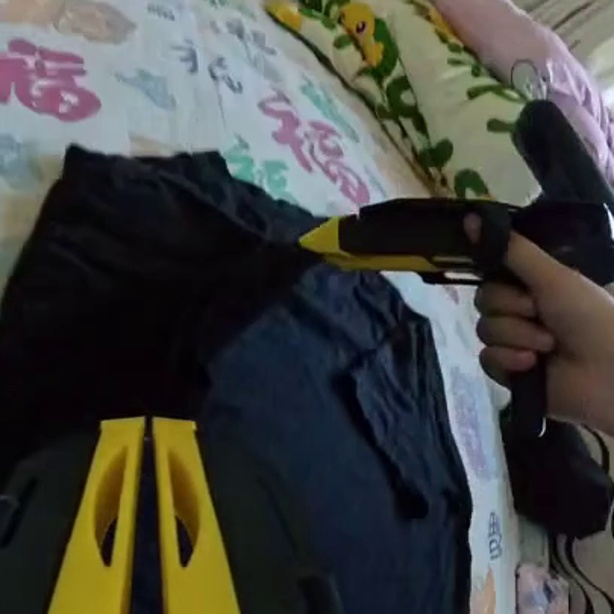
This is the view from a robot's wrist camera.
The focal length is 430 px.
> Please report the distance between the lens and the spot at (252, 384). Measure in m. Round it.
about 0.31 m
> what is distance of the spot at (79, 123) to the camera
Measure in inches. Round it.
about 13 in
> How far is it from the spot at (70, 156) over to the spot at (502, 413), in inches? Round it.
about 32 in
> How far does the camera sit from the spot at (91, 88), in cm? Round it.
about 37 cm
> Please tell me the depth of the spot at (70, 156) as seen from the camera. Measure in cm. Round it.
about 28 cm
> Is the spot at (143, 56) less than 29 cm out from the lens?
no
